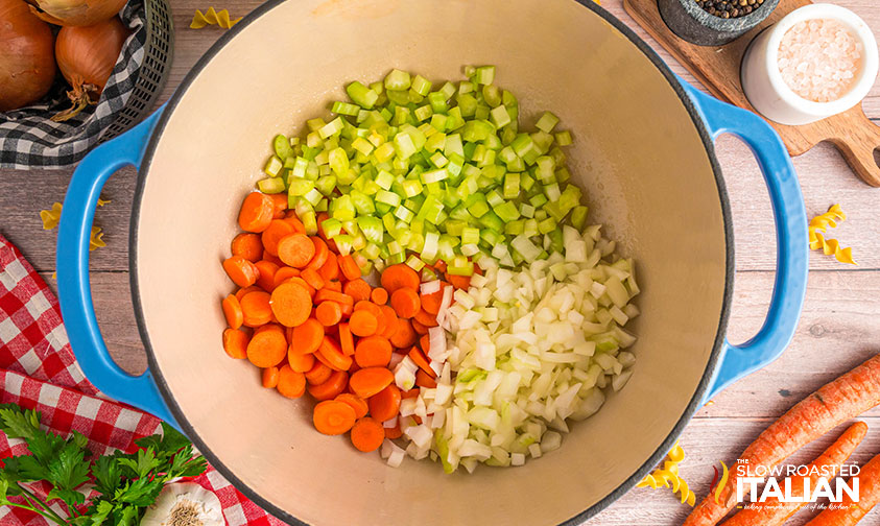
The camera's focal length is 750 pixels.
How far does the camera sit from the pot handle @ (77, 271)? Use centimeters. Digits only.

33.2

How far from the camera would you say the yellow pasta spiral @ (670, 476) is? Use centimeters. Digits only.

42.4

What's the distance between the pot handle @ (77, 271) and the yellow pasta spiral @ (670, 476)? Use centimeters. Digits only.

32.6

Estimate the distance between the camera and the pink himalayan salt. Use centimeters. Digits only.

39.9

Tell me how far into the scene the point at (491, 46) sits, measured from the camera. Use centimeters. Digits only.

38.6

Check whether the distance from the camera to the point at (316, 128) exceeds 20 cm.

yes

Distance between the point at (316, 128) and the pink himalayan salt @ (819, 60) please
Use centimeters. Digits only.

27.1

